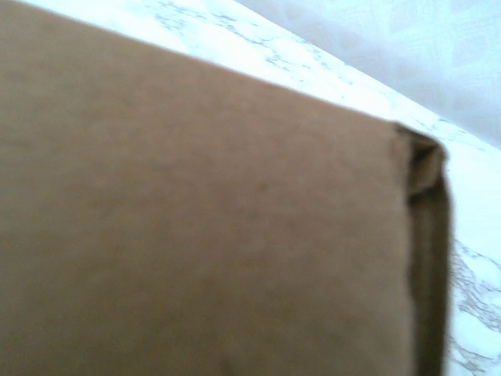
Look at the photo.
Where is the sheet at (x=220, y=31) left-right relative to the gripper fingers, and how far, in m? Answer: 0.031 left
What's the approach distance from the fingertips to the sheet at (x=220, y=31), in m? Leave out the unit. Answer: 0.248
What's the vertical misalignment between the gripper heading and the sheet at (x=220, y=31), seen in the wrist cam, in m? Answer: 0.087 up
